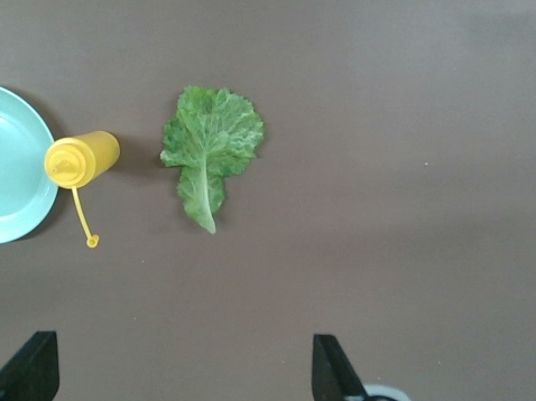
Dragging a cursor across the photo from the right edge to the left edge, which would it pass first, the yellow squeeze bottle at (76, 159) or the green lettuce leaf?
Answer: the green lettuce leaf
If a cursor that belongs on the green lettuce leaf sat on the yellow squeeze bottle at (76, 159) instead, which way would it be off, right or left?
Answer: left
